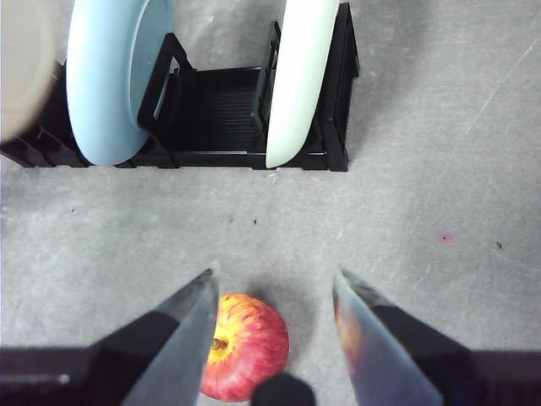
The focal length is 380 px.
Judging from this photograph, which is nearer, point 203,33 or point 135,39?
point 135,39

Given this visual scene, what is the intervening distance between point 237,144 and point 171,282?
5.81 inches

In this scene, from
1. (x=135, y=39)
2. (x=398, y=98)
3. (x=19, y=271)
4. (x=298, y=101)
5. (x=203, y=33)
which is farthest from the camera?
(x=203, y=33)

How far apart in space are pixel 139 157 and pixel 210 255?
0.444ft

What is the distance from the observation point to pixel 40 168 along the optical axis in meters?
0.465

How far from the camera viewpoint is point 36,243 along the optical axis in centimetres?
41.6

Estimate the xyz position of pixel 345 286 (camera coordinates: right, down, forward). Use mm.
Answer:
(20, 25, 114)

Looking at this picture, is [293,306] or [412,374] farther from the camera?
[293,306]

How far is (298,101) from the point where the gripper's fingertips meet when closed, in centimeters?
12.8

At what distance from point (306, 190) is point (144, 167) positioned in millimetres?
186

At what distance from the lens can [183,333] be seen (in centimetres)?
9.2

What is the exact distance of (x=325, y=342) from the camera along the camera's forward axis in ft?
0.958

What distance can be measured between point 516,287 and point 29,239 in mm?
467

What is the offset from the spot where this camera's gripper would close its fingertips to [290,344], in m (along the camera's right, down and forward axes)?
(0.010, 0.086, 0.165)

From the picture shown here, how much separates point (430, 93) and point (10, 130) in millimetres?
387

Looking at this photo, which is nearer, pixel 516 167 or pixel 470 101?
pixel 516 167

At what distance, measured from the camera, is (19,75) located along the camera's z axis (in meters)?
0.348

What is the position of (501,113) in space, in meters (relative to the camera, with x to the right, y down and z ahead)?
(0.188, -0.074, 0.322)

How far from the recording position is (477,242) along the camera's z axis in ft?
0.944

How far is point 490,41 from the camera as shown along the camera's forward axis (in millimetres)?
352

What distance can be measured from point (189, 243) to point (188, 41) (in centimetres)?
27.1

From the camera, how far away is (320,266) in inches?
12.46

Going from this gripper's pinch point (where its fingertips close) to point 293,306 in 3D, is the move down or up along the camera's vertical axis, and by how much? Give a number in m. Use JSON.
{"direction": "down", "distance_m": 0.059}

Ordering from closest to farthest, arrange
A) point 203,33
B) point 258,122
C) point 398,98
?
point 258,122 < point 398,98 < point 203,33

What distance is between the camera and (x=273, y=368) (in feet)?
0.825

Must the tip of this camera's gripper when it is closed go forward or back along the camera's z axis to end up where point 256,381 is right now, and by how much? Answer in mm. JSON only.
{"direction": "forward", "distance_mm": 109}

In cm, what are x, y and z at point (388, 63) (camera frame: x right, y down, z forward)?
(10.9, -13.6, 37.7)
